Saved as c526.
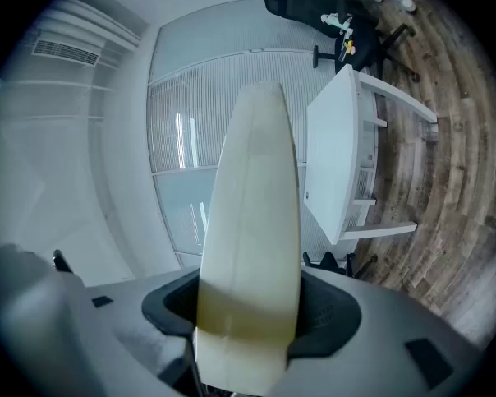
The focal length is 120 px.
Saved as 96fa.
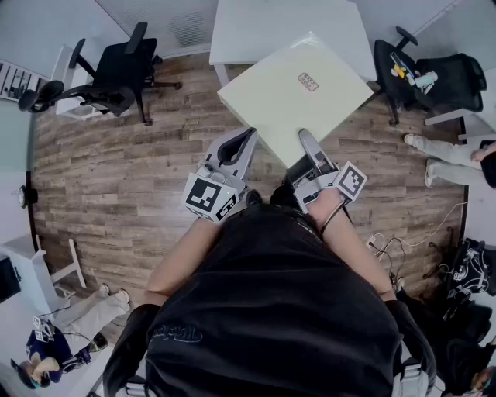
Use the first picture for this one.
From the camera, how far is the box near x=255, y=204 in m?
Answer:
0.094
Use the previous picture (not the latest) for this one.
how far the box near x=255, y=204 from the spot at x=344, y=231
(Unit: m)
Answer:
0.616
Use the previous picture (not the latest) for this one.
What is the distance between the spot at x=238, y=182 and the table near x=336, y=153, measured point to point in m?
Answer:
0.563
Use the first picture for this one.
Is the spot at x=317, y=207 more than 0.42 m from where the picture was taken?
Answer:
yes
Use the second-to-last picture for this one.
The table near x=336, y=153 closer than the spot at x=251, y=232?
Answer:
no
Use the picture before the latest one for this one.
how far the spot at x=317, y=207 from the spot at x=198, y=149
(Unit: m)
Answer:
1.074
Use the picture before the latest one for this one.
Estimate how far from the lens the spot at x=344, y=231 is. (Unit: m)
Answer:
0.486
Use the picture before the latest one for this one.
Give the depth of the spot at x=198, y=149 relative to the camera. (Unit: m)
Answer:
1.050
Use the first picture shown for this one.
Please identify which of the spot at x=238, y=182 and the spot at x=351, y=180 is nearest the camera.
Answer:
spot at x=238, y=182
